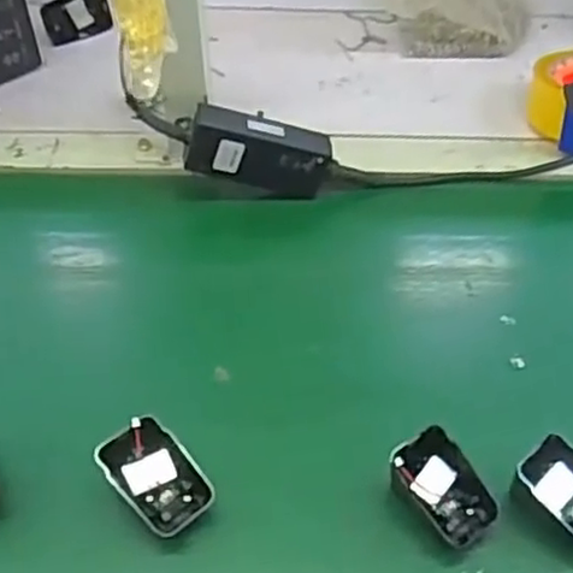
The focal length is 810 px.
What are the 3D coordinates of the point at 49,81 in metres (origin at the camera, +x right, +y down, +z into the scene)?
(-0.242, -0.211, 0.863)

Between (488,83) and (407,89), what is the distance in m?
0.08

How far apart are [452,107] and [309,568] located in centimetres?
49.2

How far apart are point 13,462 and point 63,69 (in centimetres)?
46.8

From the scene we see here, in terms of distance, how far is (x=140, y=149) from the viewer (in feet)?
2.42

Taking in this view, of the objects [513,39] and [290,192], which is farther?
[513,39]

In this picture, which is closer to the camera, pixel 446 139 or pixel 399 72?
pixel 446 139

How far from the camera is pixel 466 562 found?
0.48m

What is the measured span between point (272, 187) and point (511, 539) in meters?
0.35

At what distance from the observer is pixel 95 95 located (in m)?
0.88

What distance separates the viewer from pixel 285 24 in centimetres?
89.0

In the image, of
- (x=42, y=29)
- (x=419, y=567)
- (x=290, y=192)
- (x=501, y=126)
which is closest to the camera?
(x=419, y=567)

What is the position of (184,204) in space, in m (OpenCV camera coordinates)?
(-0.090, -0.074, 0.739)

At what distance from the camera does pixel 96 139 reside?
75.5cm

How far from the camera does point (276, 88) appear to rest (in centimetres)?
81.5

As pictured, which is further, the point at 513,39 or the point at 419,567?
the point at 513,39

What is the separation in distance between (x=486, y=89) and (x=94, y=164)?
39.2 cm

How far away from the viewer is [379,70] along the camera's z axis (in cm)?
84.3

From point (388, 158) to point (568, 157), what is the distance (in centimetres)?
16.7

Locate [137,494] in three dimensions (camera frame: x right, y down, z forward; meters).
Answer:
(-0.089, 0.126, 0.494)

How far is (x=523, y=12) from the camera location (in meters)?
0.85

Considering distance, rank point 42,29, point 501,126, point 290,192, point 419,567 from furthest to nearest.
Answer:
point 42,29
point 501,126
point 290,192
point 419,567

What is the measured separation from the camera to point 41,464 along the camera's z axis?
564mm
